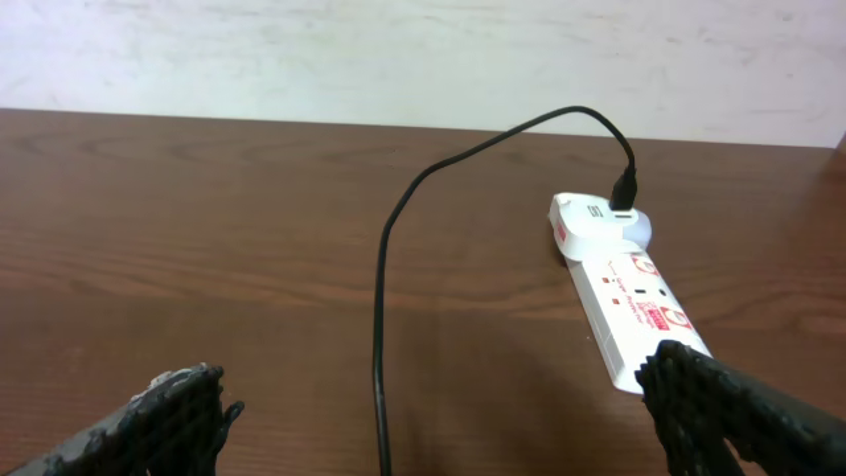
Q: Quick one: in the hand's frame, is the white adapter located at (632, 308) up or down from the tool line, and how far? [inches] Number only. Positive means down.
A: +3.6
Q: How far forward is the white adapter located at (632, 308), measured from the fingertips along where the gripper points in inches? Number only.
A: 6.6
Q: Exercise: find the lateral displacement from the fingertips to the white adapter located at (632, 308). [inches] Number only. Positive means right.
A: +5.5
